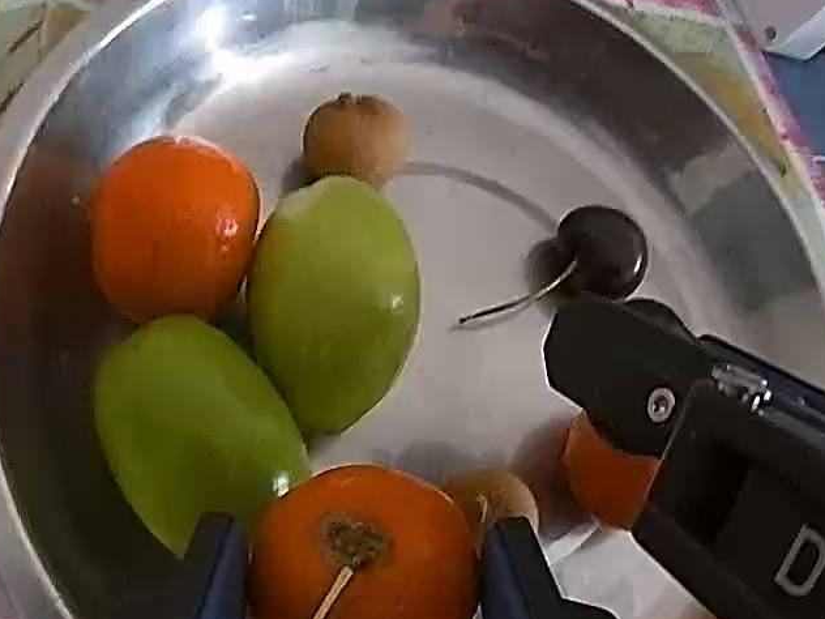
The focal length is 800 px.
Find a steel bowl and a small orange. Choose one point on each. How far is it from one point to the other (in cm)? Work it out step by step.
Steel bowl: at (539, 109), depth: about 23.8 cm
Small orange: at (178, 209), depth: about 15.6 cm
Difference in the image plane: about 10.2 cm
Depth difference = 23.8 - 15.6 = 8.2 cm
Distance = sqrt(difference in the image plane^2 + depth difference^2) = sqrt(10.2^2 + 8.2^2) = 13.1 cm
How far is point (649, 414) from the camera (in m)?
0.130
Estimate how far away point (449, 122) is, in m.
0.229
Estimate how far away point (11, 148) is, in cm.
15.2
